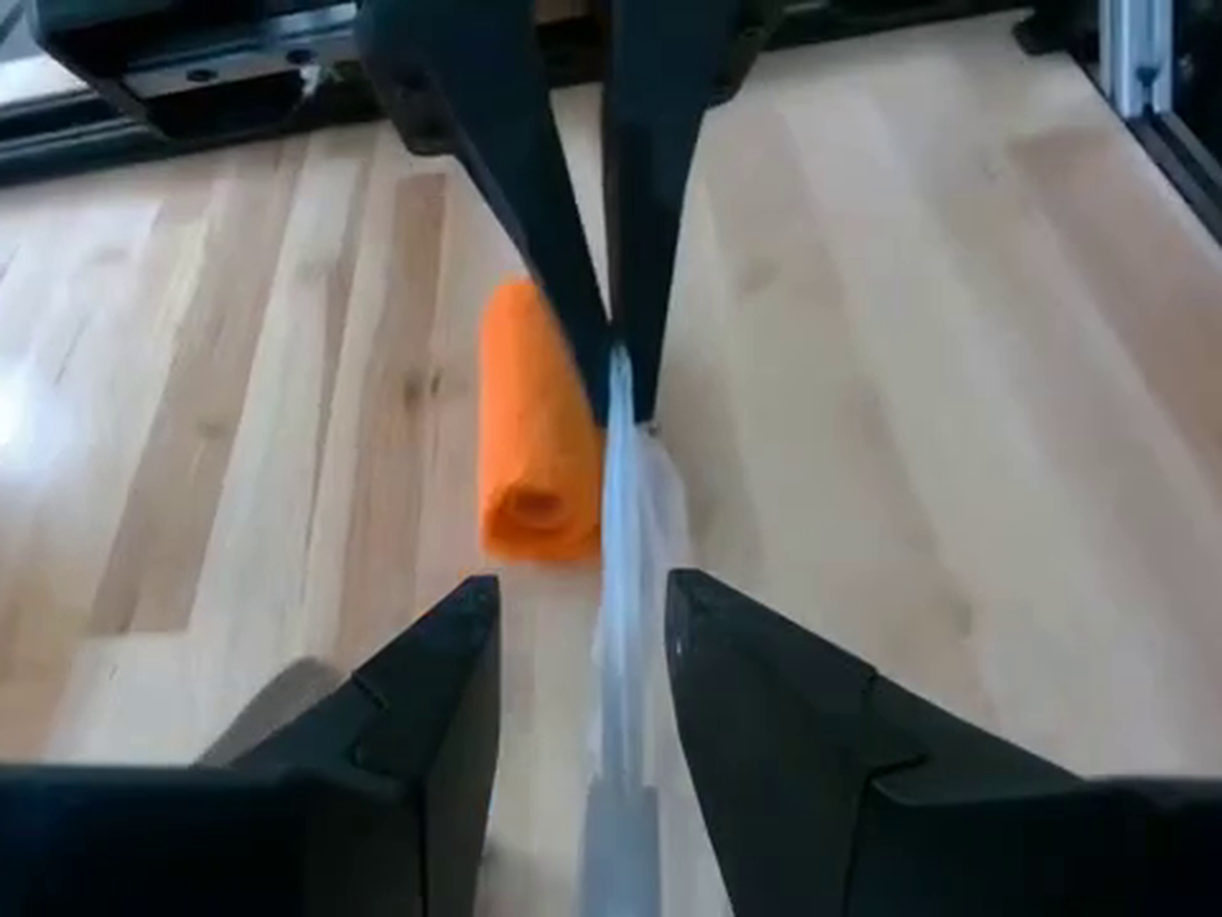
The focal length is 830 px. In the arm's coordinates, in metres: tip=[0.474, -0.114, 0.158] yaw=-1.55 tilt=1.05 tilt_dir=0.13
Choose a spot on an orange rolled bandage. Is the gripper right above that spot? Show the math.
Orange rolled bandage: at (543, 421)
Going straight down, the gripper lands at: (642, 887)
Offset right in the image ≈ -0.016 m
Offset up in the image ≈ 0.134 m
Image right, in the arm's axes = (cos(yaw), sin(yaw)) = (cos(-1.55), sin(-1.55)) = (0.021, -1.000)
Image up, in the arm's axes = (-sin(yaw), cos(yaw)) = (1.000, 0.021)
Move = offset right × image right + offset up × image up = -0.016 × (0.021, -1.000) + 0.134 × (1.000, 0.021) = (0.134, 0.019) m
Goal = tip + move = (0.474, -0.114) + (0.134, 0.019) = (0.608, -0.095) m
Distance to move = √(0.134² + 0.019²) = 0.135 m
Lined up (within 0.02 m)? 0.135 ≥ 0.02, so no
